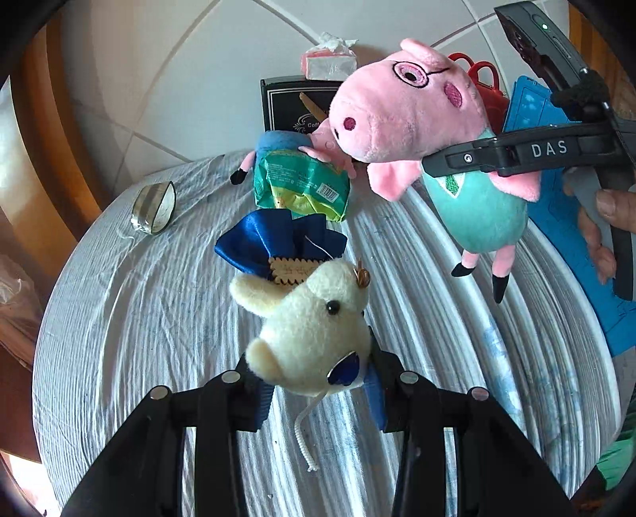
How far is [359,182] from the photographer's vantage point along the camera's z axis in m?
0.437

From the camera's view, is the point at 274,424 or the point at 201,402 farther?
the point at 274,424

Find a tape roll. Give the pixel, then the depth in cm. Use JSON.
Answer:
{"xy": [155, 207], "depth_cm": 32.4}

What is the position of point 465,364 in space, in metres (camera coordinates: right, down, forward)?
(0.170, 0.110, 0.229)

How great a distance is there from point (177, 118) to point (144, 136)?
0.338 feet

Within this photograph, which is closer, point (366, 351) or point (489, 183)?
point (366, 351)

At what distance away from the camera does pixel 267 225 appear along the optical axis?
119mm

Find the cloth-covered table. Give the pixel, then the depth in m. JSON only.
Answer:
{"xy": [139, 317], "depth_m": 0.261}

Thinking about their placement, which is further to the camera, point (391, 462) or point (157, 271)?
point (157, 271)

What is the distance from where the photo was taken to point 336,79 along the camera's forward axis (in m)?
0.320

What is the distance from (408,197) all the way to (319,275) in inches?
15.16

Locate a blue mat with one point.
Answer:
(556,222)

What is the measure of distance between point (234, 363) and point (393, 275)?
0.219m

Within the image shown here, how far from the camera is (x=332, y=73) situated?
31.0 centimetres

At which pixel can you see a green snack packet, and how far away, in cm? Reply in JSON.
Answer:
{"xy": [301, 186], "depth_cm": 34.0}

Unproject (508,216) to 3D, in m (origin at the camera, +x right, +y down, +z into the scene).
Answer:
(0.138, -0.038, 0.134)

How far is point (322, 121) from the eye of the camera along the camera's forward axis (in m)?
0.399

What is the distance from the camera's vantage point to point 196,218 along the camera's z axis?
1.232 ft

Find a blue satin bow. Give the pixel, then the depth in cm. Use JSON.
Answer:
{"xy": [274, 238], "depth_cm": 11.8}

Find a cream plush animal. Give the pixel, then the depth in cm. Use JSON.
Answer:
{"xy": [313, 317], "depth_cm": 8.6}

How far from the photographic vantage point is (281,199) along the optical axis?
0.332 meters

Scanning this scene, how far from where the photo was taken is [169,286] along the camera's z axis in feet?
0.961

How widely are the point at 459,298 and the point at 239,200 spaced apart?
0.378 meters
